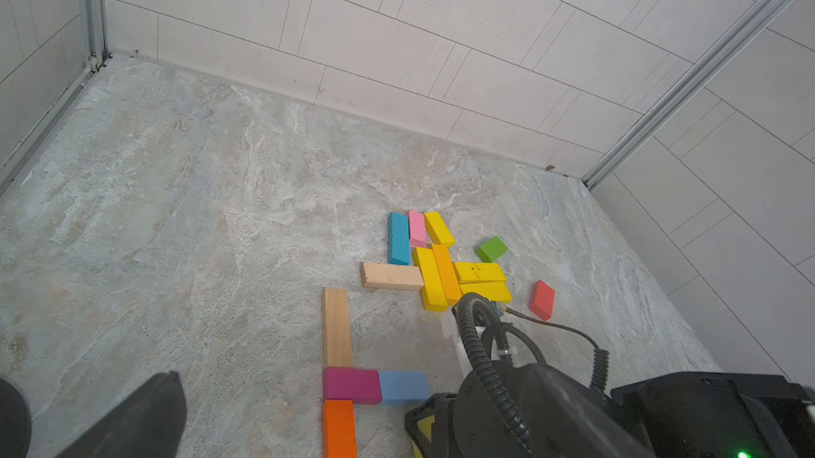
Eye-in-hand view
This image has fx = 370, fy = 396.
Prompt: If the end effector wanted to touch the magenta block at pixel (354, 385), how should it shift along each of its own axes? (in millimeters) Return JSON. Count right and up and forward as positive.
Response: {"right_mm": -1, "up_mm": -257, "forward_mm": 181}

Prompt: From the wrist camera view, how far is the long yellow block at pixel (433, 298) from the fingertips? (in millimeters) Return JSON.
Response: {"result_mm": 414}

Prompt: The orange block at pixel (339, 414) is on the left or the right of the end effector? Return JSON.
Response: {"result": "left"}

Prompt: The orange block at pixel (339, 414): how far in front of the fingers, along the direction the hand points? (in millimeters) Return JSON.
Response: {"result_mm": 153}

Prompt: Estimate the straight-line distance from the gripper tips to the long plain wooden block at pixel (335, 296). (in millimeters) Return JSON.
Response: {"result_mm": 346}

